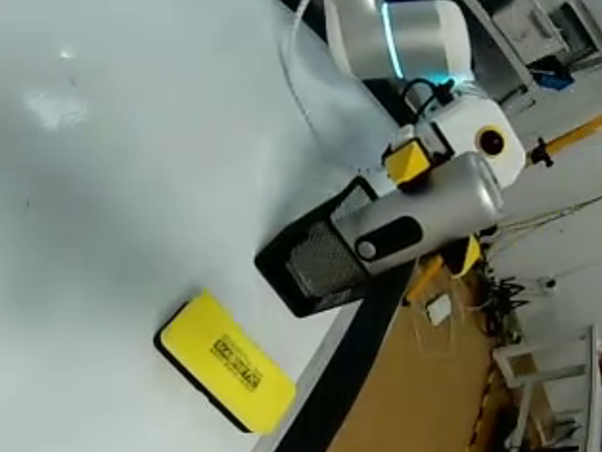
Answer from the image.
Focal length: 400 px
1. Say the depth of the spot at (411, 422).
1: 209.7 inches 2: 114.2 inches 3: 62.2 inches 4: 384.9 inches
3
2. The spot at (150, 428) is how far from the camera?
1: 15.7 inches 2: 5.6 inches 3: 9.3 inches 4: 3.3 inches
3
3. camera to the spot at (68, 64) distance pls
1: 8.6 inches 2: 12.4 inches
2
